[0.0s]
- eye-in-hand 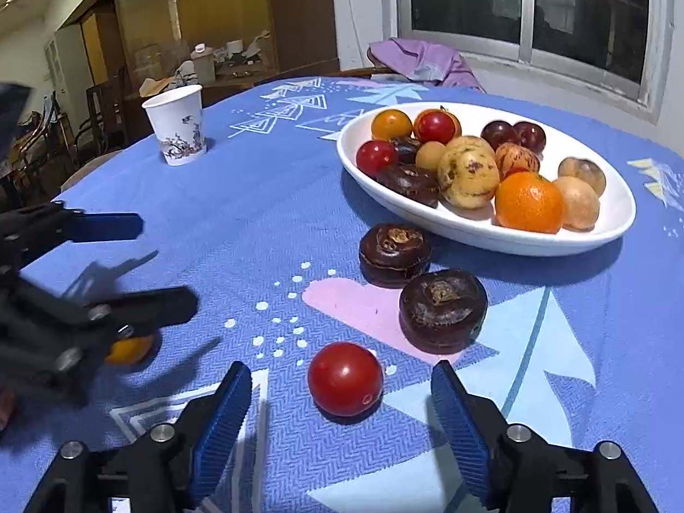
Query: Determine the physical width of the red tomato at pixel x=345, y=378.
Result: 1.2 inches
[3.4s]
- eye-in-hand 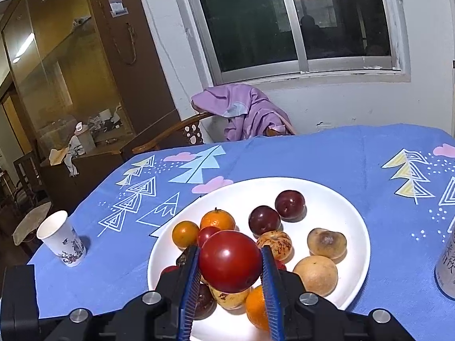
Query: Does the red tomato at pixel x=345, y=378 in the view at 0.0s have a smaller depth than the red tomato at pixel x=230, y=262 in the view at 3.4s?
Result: No
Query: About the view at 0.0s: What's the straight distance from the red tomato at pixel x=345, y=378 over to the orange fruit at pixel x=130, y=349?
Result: 4.5 inches
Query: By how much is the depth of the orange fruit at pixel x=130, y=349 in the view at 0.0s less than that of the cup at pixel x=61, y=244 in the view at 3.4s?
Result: 7.3 inches
